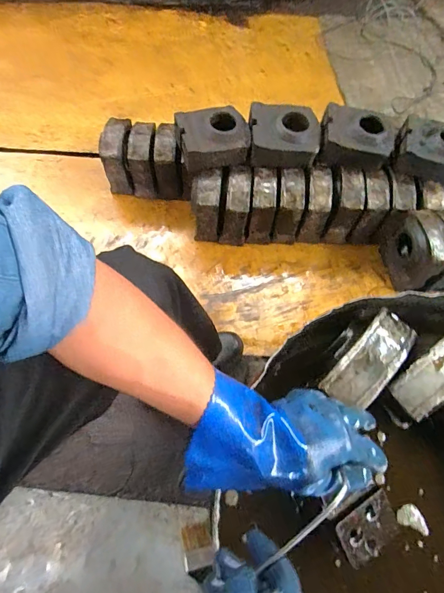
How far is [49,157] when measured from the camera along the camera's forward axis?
1.260 metres

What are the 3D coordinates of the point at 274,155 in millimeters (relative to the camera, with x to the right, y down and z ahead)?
(140, -378, 956)

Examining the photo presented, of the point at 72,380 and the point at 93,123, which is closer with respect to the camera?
the point at 72,380

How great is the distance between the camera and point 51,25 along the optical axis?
1.643 meters

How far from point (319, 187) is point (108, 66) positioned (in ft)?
3.868

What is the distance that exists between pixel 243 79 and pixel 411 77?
2.380 ft

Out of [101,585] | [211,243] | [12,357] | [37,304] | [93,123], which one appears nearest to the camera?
[37,304]

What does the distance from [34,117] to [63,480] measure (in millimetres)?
1351

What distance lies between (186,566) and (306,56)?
1.892 m

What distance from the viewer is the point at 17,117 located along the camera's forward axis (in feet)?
4.704

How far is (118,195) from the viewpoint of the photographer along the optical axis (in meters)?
1.152

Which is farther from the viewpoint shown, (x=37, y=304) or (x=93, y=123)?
(x=93, y=123)

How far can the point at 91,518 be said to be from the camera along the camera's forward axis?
0.716 meters

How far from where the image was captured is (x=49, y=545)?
0.699m

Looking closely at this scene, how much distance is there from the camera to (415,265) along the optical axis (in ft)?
3.024

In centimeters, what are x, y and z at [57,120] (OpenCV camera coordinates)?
(-62.6, -66.5, 135.0)

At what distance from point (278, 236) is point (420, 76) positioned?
1140 millimetres

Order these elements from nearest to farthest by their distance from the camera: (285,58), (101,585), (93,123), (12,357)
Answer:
(12,357)
(101,585)
(93,123)
(285,58)

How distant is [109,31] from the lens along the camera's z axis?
1604mm

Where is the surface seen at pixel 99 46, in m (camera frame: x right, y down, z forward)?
(-0.542, -1.110, 1.581)

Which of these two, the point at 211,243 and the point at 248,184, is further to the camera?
the point at 211,243

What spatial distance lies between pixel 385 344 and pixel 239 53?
1526mm

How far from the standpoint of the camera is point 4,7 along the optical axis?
1769 millimetres
